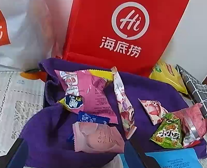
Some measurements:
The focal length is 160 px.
The green triangular packet near (x=168, y=132) is at a depth of 26.8 cm.
From the look of it, the pale pink packet near (x=97, y=137) is 19.7 cm from the camera.
The red paper bag near (x=125, y=18) lies at a distance from the big pink packet near (x=89, y=90) of about 17.5 cm.
The purple cloth near (x=48, y=134) has a depth from the camera of 18.3 cm.
Checking the big pink packet near (x=89, y=90) against the red paper bag near (x=125, y=18), the farther from the camera turns out to be the red paper bag.
